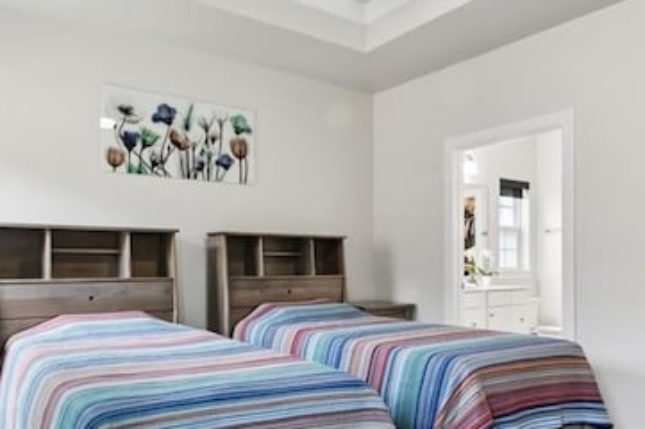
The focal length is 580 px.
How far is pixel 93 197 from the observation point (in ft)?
12.6

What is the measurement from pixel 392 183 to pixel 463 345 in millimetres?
2696

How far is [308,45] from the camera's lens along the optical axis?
4.25 metres

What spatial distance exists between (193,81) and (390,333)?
95.1 inches

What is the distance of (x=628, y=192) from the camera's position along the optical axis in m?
3.49

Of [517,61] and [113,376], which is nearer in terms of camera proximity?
[113,376]

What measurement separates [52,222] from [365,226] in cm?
264

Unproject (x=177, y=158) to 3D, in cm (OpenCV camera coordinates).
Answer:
(-104, -39, 421)

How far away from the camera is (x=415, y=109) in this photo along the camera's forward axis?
5.00 m

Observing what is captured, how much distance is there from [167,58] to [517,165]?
4.91m

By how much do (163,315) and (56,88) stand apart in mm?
1589

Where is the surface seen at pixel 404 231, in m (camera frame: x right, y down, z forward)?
(0.71, 0.16, 5.04)

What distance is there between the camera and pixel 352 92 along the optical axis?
17.4ft

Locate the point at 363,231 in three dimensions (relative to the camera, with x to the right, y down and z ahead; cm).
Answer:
(37, 16, 525)

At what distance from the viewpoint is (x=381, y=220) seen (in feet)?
17.3

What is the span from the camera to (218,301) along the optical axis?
411cm

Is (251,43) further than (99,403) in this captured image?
Yes

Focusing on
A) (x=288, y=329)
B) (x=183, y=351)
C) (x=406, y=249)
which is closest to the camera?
(x=183, y=351)

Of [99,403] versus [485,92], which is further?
[485,92]

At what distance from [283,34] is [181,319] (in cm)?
209

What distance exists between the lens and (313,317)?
148 inches

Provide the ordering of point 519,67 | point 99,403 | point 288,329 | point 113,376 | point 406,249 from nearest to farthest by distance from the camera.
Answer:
point 99,403 → point 113,376 → point 288,329 → point 519,67 → point 406,249

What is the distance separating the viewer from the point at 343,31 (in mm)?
4271
